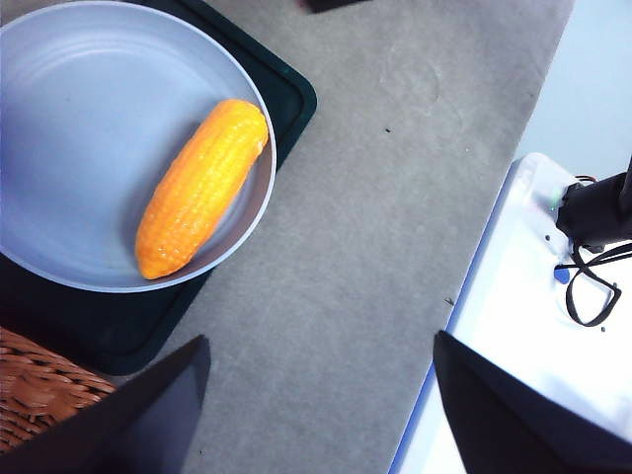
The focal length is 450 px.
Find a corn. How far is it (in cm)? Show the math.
Position in the image: (202, 187)
Opposite edges: (142, 275), (252, 104)
Apparent size = √((252 − 142)² + (275 − 104)²) = 203 px
Physical size ≈ 13.8 cm
Distance = focal length × physical size / apparent size = 450 × 13.8 / 203 = 30.6 cm
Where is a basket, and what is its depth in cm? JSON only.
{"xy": [39, 386], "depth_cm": 24.1}
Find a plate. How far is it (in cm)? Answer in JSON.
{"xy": [80, 129], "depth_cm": 31.4}
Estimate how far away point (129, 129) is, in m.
0.326
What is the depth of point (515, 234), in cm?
43.3
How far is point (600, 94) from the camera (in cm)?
52.9
